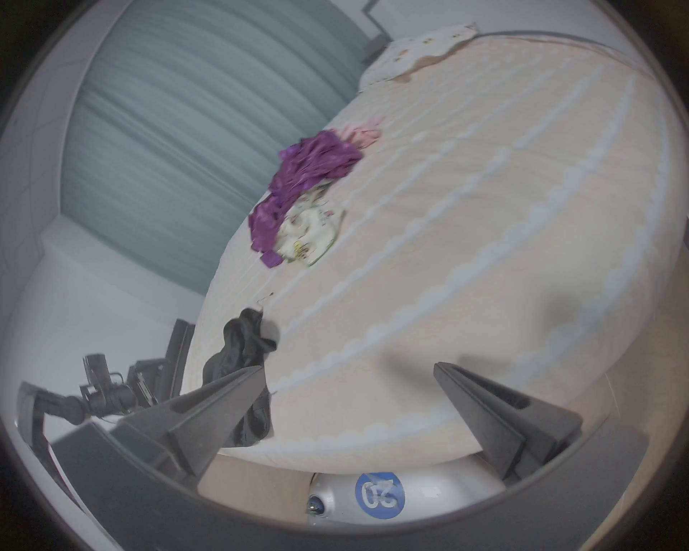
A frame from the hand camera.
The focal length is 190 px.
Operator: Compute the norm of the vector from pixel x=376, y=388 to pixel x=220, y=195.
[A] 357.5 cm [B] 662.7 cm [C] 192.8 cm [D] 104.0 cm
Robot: C
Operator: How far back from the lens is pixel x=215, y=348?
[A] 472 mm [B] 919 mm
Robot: A
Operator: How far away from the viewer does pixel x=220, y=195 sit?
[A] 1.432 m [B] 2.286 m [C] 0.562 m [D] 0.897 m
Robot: A
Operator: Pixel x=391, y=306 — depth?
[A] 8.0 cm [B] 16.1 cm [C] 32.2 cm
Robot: B
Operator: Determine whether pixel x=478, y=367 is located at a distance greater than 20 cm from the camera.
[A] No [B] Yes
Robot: A
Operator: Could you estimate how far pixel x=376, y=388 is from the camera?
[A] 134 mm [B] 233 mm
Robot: A
